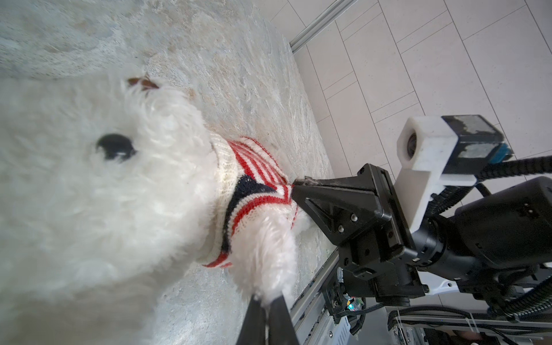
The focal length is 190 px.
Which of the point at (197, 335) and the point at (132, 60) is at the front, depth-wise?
The point at (197, 335).
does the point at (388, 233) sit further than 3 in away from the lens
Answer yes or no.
Yes.
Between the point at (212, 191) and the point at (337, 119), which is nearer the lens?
The point at (212, 191).
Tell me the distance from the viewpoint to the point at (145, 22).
Approx. 9.6 in.
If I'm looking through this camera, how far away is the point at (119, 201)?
Approx. 3.1 in.
